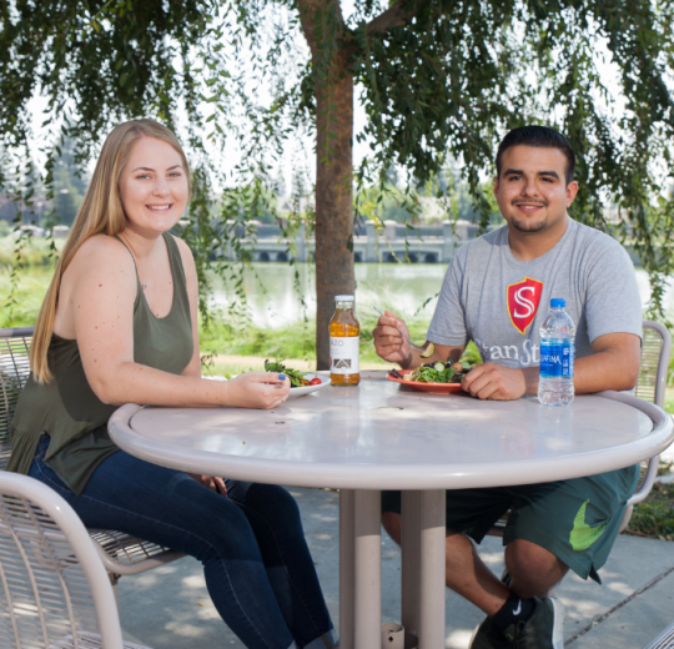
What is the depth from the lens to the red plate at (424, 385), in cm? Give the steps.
Edges: (388, 373), (458, 392)
Real span parallel to the image plane ≈ 18.8 cm
Span in the image = √((458 - 388)² + (392 - 373)²) = 73 px
Focal length ≈ 740 px
Distance from the camera = focal length · real span / span in the image = 740 · 18.8 / 73 = 190.6 cm
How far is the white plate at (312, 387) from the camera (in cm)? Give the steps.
Edges: (288, 396), (329, 376)
Real span parallel to the image plane ≈ 11.6 cm
Span in the image = √((329 - 288)² + (396 - 376)²) = 46 px
Distance from the camera = focal length · real span / span in the image = 740 · 11.6 / 46 = 186.6 cm
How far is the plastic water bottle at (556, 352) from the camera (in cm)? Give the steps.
Edges: (557, 298), (556, 405)
Real span parallel to the image plane ≈ 25.8 cm
Span in the image = √((557 - 556)² + (405 - 298)²) = 107 px
Distance from the camera = focal length · real span / span in the image = 740 · 25.8 / 107 = 178.4 cm
